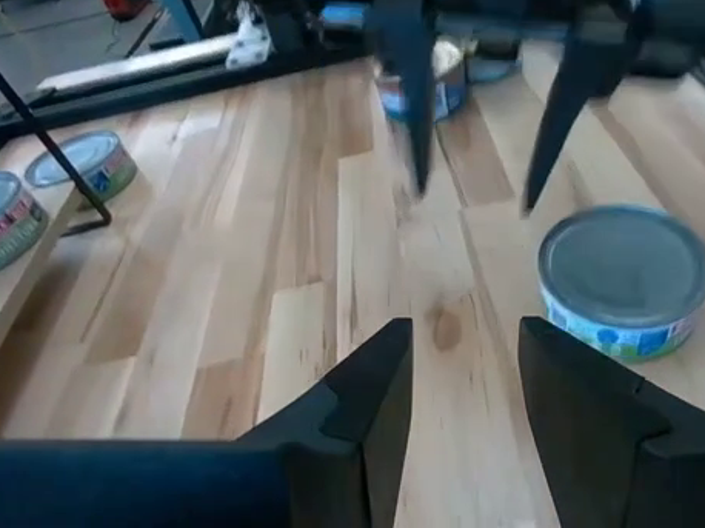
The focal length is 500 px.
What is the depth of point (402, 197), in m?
0.382
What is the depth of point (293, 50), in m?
0.571
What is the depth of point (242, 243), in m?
0.377
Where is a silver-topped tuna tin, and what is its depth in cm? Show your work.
Pixel: (625, 274)
Edge pixels: (544, 237), (697, 313)
Span in pixels = sqrt((697 - 544)^2 + (313 - 237)^2) = 171 px
Physical span: about 8.2 cm
Distance = focal length * physical span / span in pixels = 500 * 8.2 / 171 = 24.0 cm
